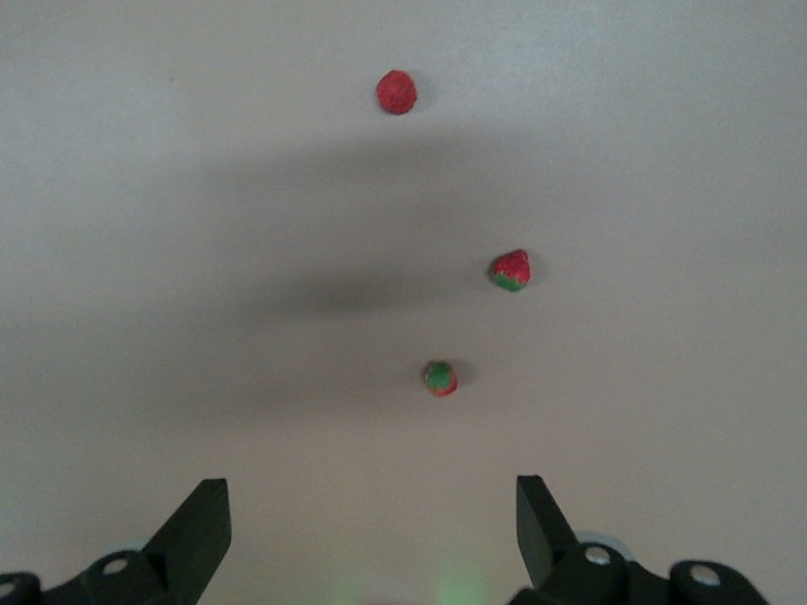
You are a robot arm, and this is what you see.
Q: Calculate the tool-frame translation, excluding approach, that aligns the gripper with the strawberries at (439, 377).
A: right: 0.046m and down: 0.049m
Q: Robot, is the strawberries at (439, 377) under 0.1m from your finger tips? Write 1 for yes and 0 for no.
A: 0
